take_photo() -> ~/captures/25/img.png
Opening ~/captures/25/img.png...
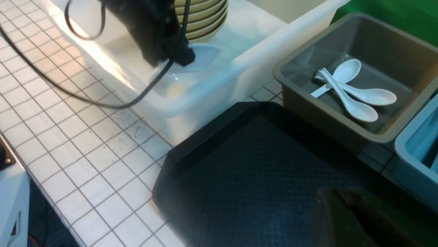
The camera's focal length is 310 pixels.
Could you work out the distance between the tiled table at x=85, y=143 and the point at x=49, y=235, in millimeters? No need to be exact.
929 mm
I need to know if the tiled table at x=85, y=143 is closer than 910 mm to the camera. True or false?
true
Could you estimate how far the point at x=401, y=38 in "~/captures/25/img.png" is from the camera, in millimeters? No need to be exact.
582 mm
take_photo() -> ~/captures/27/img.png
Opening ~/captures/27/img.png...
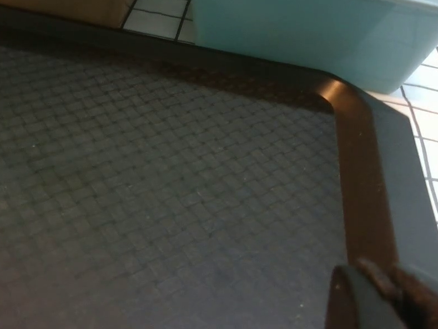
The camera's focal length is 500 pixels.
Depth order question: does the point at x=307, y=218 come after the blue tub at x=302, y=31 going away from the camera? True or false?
false
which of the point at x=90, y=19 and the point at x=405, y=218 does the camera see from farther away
the point at x=90, y=19
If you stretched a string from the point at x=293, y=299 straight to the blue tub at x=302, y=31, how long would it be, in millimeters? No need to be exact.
195 mm
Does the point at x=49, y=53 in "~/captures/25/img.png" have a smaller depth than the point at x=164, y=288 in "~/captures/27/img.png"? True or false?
false
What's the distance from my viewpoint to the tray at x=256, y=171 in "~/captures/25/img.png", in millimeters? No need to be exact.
517 mm
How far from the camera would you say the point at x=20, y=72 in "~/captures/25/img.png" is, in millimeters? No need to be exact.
668 mm
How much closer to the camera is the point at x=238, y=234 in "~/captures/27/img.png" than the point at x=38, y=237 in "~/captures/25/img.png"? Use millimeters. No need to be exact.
991 mm
